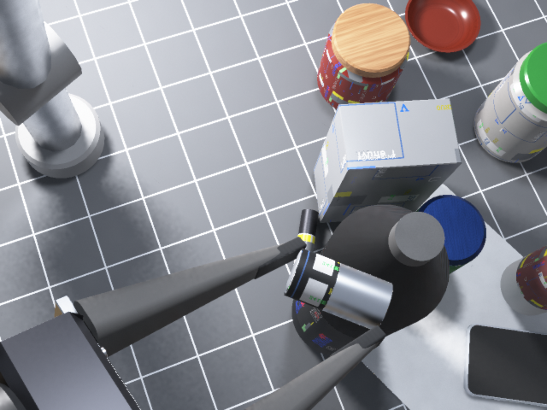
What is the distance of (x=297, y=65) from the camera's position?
2.548ft

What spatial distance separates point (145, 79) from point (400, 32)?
11.19 inches

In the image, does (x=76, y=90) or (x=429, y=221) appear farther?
(x=76, y=90)

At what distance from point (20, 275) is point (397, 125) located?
40.1 cm

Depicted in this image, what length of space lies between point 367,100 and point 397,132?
155 mm

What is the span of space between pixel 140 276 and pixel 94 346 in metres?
0.44

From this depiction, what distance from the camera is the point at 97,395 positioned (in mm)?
245

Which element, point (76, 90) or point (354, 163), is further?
point (76, 90)

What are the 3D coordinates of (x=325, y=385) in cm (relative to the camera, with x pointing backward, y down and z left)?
(-29.8, 8.0, -2.3)

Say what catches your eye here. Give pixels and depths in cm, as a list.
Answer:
- bowl (443,23): 80.4 cm
- battery (338,289): 33.4 cm

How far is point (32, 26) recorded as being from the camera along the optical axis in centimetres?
45.5

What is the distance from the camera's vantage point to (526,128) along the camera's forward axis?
0.68 m

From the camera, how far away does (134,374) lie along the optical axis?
66.2 centimetres

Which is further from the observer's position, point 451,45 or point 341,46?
point 451,45

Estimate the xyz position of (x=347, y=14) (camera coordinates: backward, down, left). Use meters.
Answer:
(-0.686, -0.195, -0.075)

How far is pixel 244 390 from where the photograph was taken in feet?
2.18

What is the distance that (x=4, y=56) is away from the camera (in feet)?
1.56

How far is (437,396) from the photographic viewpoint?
2.216 feet
